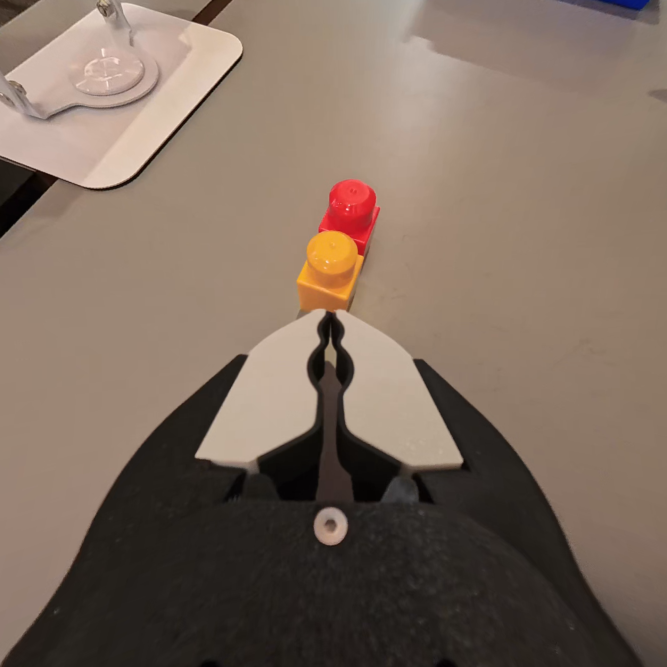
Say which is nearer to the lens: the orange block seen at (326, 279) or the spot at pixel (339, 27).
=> the orange block seen at (326, 279)
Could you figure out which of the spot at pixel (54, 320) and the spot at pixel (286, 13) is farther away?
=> the spot at pixel (286, 13)
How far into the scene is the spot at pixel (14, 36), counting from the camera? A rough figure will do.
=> 276 mm
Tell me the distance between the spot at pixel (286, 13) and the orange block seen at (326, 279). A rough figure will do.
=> 373 mm
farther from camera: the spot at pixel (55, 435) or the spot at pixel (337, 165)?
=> the spot at pixel (337, 165)
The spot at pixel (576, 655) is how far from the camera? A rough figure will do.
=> 37 mm
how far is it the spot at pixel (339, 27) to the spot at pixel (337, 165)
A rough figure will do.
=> 207 mm
